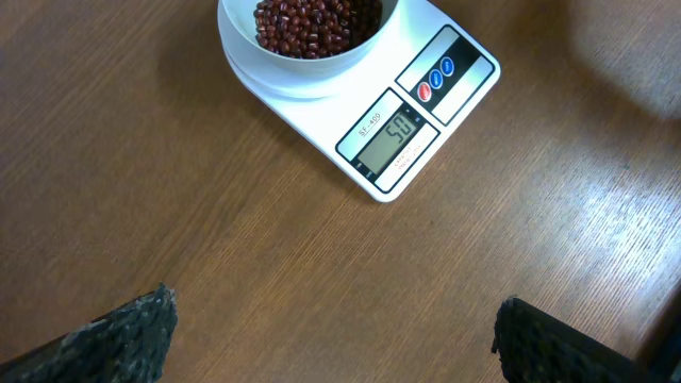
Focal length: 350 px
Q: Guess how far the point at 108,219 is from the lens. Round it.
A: 29 cm
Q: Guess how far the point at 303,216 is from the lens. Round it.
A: 29 cm
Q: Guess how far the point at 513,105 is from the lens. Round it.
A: 30 cm
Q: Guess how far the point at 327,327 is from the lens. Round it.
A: 27 cm
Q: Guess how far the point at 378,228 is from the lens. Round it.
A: 28 cm
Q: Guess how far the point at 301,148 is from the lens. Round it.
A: 30 cm
